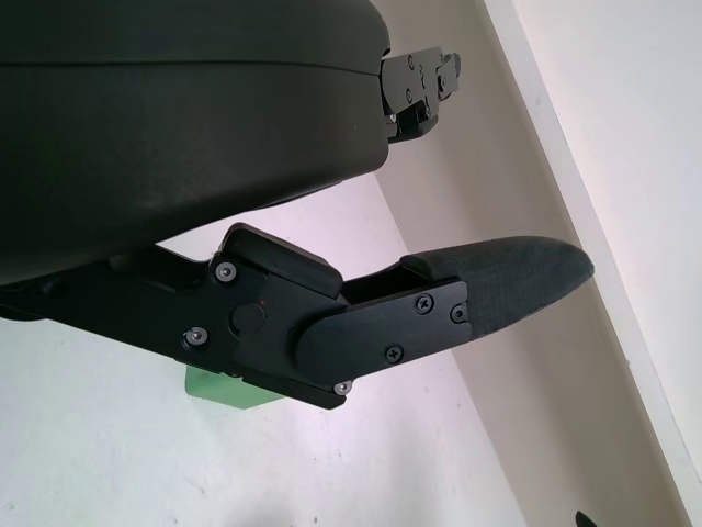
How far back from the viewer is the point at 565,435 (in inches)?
24.86

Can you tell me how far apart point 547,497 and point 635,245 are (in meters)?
0.415

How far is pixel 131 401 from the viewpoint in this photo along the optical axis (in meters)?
0.186

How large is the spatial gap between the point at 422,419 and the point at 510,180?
331 millimetres

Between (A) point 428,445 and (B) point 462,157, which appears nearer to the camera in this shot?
(A) point 428,445

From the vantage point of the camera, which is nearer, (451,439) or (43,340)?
(43,340)

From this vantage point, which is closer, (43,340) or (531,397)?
(43,340)

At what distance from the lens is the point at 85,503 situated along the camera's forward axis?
156mm

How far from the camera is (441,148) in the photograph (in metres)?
0.594

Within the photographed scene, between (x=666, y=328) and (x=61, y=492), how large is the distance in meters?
0.648

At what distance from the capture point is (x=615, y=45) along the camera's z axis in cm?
49.7

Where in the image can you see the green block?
(225, 391)

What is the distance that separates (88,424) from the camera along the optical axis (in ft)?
0.550

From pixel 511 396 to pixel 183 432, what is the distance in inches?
21.96

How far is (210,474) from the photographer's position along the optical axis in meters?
0.206

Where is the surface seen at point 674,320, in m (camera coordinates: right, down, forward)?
(0.414, 0.077, 0.545)

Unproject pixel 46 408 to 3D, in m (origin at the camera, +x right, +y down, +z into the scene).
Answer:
(-0.112, 0.055, 0.158)

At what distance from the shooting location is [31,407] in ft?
0.505
